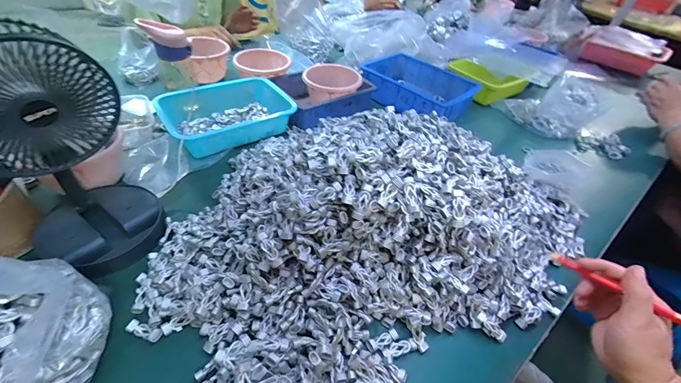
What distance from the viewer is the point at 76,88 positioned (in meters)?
0.37

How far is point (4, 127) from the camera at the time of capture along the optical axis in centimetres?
33.3

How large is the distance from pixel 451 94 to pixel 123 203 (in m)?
0.85

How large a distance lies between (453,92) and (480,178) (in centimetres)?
53.8

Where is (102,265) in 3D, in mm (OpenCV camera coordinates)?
(-325, 101, 416)

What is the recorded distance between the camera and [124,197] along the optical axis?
0.50 metres

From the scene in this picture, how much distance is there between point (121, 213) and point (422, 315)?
47.6 centimetres

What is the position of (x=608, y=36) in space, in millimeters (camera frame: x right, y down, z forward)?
(844, -490, 959)

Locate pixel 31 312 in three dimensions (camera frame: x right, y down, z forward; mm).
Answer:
(-298, 117, 293)

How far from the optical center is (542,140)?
78.2cm

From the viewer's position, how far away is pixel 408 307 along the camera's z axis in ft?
1.35

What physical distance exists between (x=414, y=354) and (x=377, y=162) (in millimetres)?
252

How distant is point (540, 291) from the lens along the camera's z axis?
1.480 ft

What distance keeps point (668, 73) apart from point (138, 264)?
1.49 meters

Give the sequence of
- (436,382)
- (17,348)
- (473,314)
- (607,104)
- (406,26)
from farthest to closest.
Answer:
(406,26) → (607,104) → (473,314) → (436,382) → (17,348)

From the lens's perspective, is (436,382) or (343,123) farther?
(343,123)

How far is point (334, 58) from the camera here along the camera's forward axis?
3.333 ft

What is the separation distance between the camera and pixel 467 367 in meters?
0.39

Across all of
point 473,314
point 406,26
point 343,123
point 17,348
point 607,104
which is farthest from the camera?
point 406,26

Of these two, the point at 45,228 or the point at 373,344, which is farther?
the point at 45,228

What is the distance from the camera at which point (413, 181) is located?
393 millimetres

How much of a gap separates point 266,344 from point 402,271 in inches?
7.72

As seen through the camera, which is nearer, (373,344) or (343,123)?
(373,344)
